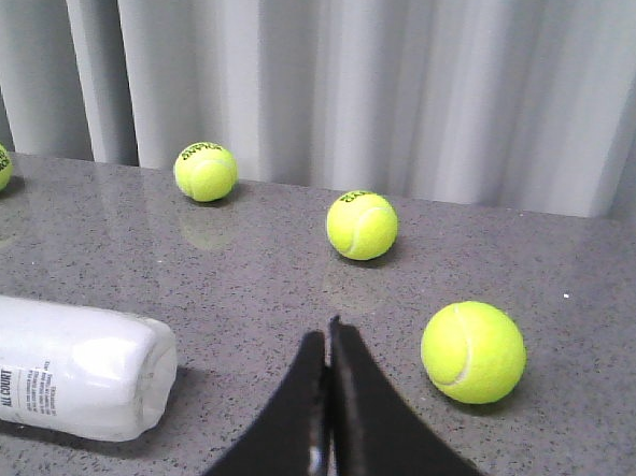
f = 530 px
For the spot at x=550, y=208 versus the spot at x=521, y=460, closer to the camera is the spot at x=521, y=460.
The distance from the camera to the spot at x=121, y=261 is 19.5 inches.
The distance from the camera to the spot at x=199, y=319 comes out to 16.8 inches.
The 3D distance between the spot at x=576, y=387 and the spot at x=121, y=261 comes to 15.4 inches.
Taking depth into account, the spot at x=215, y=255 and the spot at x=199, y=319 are 3.8 inches apart.
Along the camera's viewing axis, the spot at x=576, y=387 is 14.9 inches out.
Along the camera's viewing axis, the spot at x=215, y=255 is 20.0 inches out.
